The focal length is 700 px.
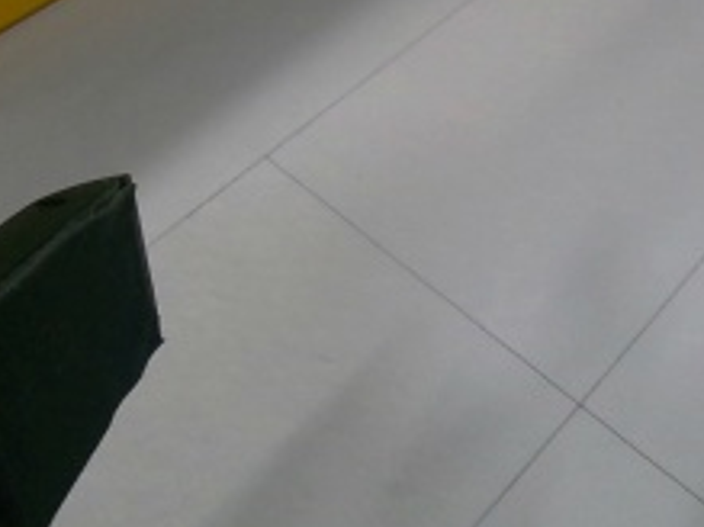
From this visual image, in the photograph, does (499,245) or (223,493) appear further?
(499,245)

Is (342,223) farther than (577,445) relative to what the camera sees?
Yes

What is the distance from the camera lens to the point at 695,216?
0.484 ft

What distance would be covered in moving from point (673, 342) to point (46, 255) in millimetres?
112

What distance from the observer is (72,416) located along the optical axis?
8.0 centimetres

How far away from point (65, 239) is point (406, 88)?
0.116 meters

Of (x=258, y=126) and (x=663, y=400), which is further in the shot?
(x=258, y=126)

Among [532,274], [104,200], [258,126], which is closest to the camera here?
[104,200]

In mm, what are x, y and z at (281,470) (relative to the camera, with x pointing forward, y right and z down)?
(128, -13, 38)

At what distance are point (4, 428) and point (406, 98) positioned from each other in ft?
0.426

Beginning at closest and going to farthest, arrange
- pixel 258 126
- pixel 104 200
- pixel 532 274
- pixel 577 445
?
pixel 104 200
pixel 577 445
pixel 532 274
pixel 258 126

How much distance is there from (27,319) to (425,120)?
118 millimetres

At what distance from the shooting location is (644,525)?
0.115 metres

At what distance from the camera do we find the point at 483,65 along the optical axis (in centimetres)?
17.8

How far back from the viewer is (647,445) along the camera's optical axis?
0.402 feet

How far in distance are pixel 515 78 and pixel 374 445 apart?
0.100m

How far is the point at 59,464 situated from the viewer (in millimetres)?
77

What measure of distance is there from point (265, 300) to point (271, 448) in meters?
0.032

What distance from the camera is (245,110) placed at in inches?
7.03

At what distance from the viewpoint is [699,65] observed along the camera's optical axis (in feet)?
0.562

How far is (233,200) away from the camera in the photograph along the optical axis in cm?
16.3

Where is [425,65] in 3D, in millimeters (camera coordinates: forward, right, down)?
(180, 20, -51)

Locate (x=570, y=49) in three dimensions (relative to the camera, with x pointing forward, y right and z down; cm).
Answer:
(17.8, 5.7, -5.6)
